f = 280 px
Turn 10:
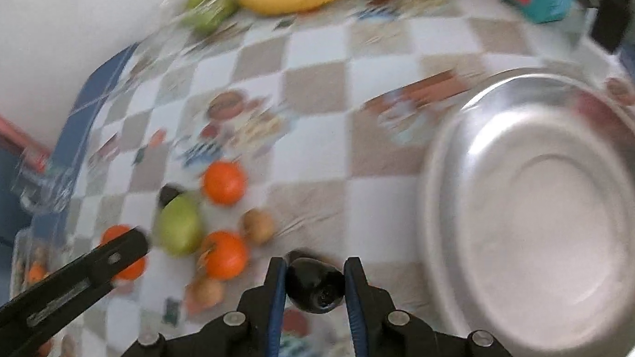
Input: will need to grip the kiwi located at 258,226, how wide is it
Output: 2.5 cm
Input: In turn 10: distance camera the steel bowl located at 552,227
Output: 14.8 cm
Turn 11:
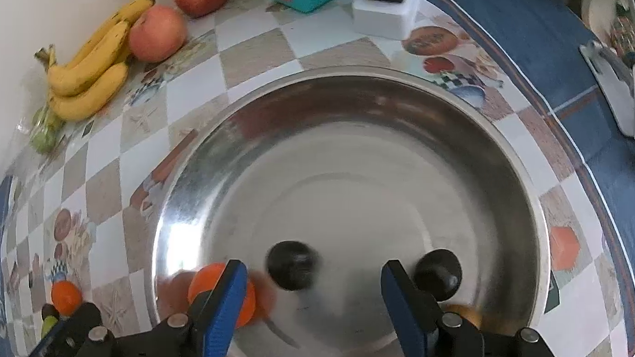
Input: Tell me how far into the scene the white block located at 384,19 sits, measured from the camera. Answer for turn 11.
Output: 19.8 cm
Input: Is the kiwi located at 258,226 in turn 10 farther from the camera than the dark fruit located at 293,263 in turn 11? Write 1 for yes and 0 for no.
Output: 1
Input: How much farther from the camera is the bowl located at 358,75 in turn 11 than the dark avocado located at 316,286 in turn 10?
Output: 5.7 cm
